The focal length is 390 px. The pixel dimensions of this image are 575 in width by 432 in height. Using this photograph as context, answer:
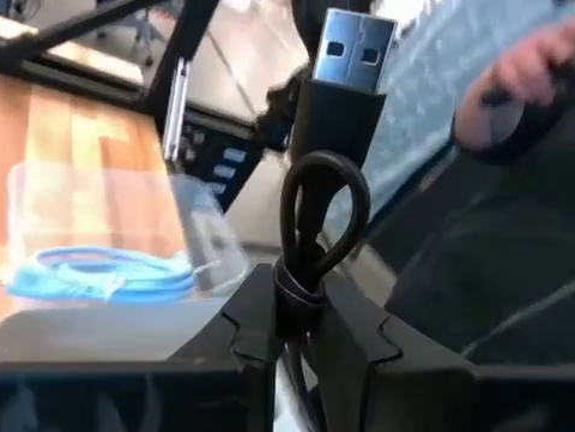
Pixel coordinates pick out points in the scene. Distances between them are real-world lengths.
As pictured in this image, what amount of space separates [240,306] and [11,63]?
0.62 m

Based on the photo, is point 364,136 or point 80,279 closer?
point 364,136

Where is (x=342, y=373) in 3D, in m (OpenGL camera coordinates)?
(0.009, -0.028, -0.069)

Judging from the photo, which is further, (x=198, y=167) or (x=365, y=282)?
(x=365, y=282)

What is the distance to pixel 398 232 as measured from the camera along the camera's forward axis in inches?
108.64

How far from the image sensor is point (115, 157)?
521 millimetres

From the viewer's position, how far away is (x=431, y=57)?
2530 millimetres

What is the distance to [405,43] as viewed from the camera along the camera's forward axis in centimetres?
264.0

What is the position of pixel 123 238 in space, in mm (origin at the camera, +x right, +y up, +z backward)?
(-186, -25, -425)

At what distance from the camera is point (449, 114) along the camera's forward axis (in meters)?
2.47

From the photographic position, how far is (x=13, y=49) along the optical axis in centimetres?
49.7

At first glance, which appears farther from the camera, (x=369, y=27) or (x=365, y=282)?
(x=365, y=282)

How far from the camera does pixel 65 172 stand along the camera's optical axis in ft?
1.46

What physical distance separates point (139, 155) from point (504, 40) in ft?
7.87

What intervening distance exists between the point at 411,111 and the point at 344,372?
9.091ft

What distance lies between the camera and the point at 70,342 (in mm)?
267

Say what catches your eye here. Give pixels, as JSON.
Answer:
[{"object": "black looped cable", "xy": [347, 72]}]

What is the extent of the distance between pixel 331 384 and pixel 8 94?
596mm
